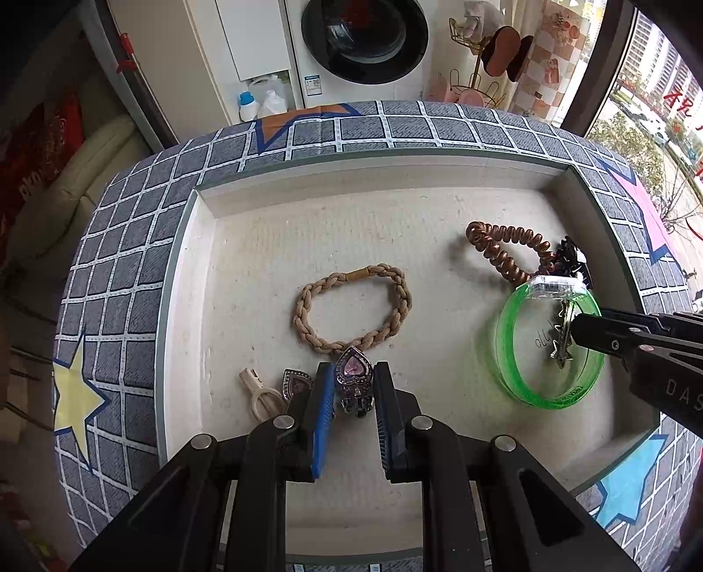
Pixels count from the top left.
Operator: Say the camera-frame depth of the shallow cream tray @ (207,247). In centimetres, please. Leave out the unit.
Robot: 16.3
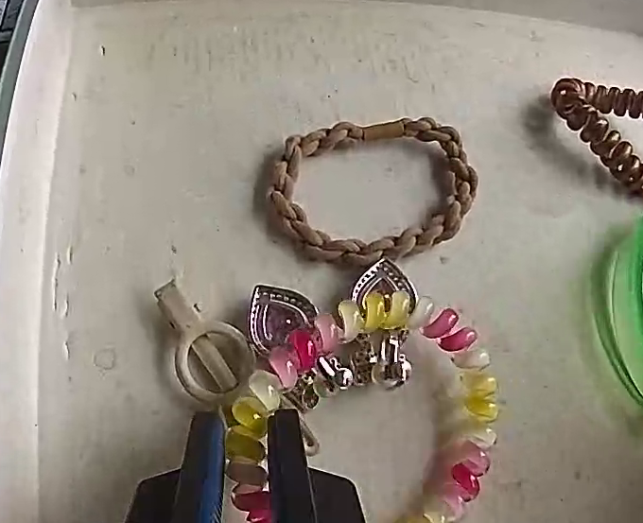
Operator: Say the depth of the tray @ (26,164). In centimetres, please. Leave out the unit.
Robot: 14.1
